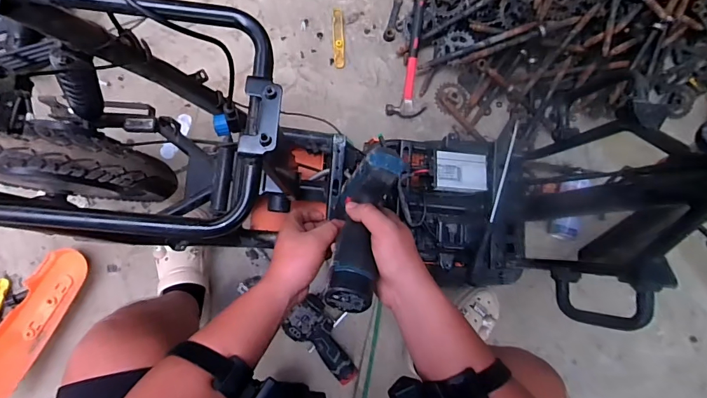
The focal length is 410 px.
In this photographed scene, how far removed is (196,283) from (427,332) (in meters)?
0.631

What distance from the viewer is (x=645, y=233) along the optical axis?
28.13 inches

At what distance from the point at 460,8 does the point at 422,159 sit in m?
0.551

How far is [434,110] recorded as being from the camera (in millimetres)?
1157

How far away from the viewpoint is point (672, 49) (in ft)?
4.871

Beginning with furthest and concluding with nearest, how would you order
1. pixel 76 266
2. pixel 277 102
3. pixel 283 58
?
1. pixel 283 58
2. pixel 76 266
3. pixel 277 102

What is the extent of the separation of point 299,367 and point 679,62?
1609mm

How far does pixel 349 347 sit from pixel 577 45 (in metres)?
1.015

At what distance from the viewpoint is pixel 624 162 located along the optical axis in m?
1.236

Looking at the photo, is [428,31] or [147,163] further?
[428,31]

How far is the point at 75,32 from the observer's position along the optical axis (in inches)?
17.07

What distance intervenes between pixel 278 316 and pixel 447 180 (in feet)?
1.428

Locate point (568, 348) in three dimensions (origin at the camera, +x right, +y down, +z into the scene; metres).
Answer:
(0.603, 0.423, 1.168)

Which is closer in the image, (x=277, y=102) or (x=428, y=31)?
(x=277, y=102)

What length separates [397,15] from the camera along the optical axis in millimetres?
1146

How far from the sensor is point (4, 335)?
0.883 m

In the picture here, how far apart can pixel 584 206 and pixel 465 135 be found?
553 mm

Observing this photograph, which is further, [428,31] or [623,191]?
[428,31]

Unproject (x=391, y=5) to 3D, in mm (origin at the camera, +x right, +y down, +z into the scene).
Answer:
(106, -543, 1155)

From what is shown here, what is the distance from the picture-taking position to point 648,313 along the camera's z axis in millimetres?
530

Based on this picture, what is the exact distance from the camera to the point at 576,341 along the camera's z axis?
3.833ft

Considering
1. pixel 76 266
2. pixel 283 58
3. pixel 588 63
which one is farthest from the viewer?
pixel 588 63

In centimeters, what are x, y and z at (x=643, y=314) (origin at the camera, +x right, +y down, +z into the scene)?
(37.1, 14.9, 53.7)
